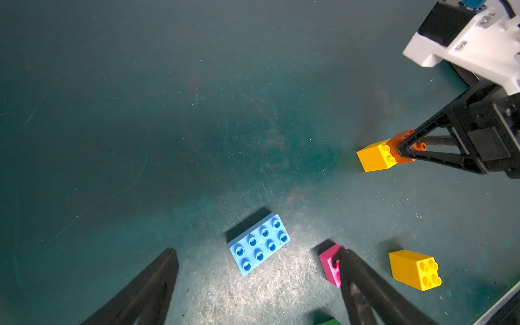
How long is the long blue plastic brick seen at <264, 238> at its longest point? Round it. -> About 6 centimeters, I think.
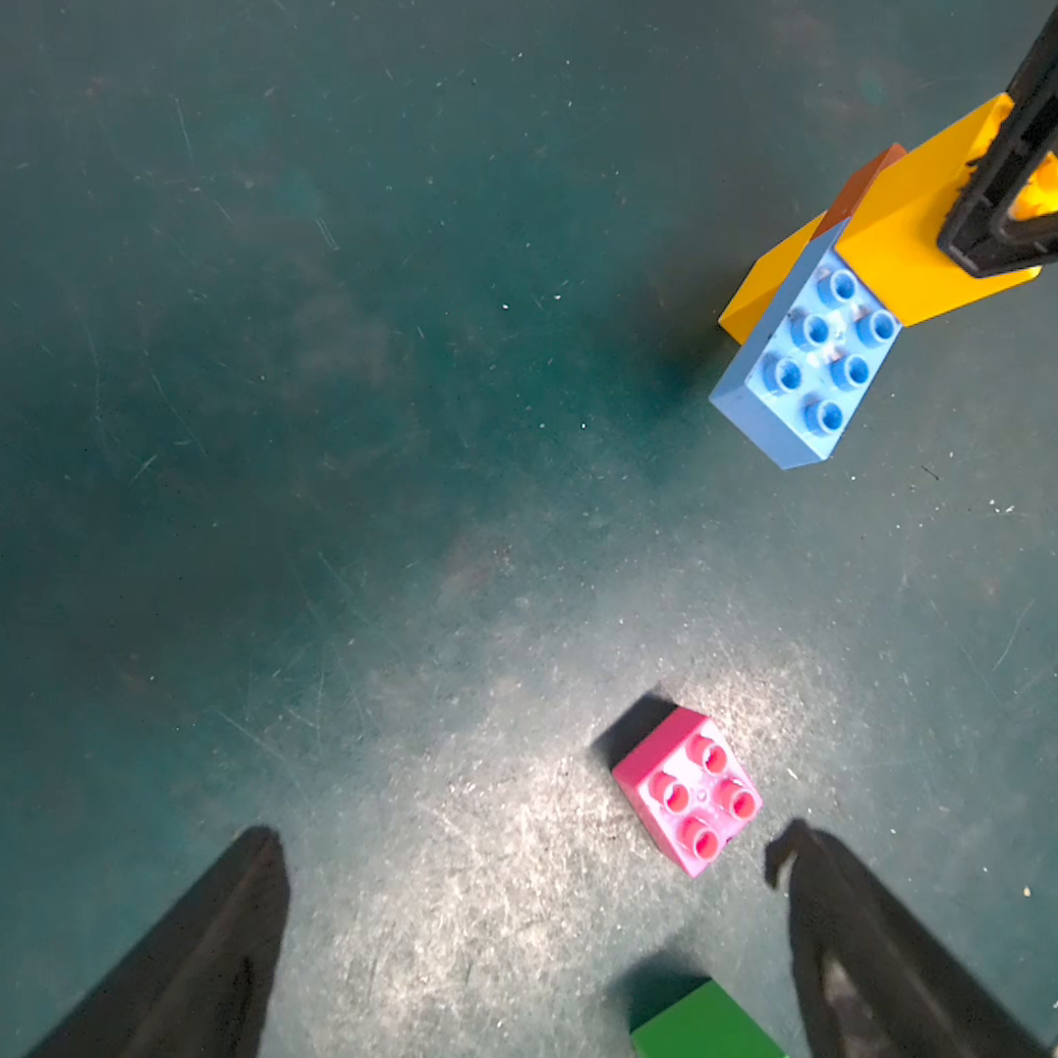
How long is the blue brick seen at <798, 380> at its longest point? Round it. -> About 5 centimeters, I think.
